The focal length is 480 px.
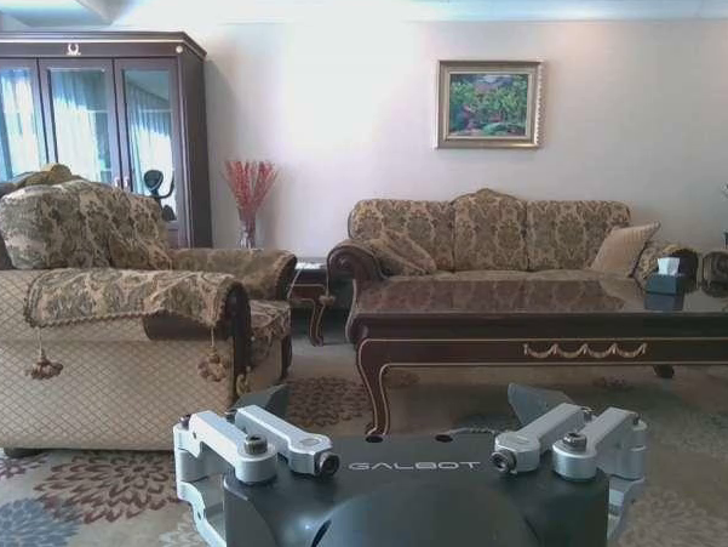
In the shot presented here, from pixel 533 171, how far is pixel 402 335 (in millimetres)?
2519

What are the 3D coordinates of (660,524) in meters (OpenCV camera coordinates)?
(0.832, 0.703, 1.294)

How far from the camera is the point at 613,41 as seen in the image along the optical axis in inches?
140.50

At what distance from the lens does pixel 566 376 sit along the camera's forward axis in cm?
245.8

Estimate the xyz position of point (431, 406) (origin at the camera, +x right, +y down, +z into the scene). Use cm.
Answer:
(30.4, 59.7, 211.9)

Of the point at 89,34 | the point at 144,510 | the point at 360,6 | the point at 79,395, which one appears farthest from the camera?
the point at 360,6

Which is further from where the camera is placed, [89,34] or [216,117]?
[216,117]

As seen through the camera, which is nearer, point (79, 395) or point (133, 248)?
point (79, 395)

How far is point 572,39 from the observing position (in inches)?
140.87

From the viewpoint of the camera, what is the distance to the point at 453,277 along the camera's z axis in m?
3.243

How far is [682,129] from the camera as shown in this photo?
11.864 feet

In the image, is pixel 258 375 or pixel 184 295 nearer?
pixel 184 295

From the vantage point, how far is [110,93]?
10.928 ft

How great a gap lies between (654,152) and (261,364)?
11.211ft

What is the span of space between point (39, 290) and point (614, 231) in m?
3.329

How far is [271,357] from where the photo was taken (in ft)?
7.150

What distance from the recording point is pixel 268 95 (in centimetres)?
370.4

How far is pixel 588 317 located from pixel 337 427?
3.450 ft

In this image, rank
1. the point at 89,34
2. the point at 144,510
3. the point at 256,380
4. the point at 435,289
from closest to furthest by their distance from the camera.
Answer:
the point at 144,510
the point at 256,380
the point at 435,289
the point at 89,34

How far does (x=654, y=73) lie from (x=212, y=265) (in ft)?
11.528

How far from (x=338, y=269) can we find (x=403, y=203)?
35.19 inches

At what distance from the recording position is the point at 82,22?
367.2cm

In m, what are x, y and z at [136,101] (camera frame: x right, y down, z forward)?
(-1.591, -1.203, 3.380)
